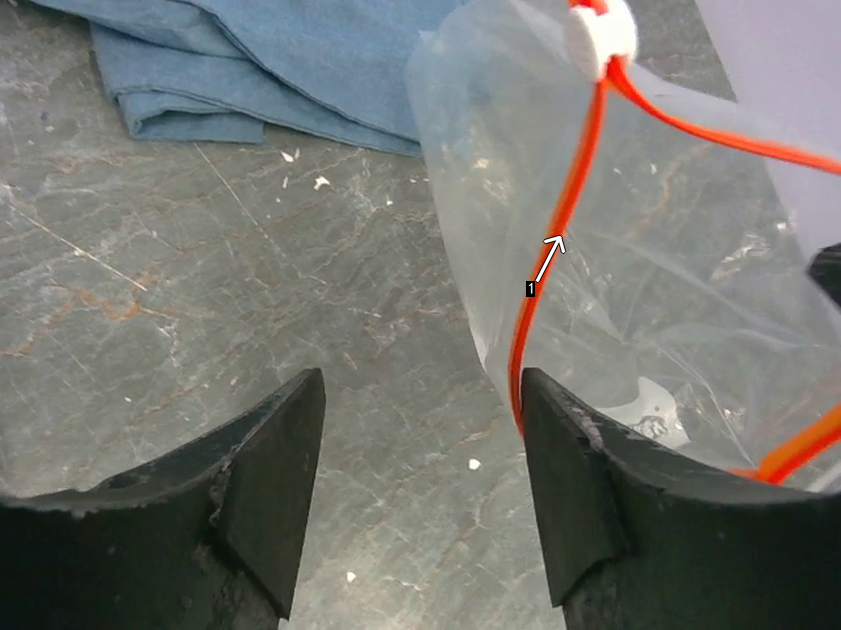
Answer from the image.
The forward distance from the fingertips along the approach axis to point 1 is two hundred seventeen millimetres.
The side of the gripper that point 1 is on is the right.
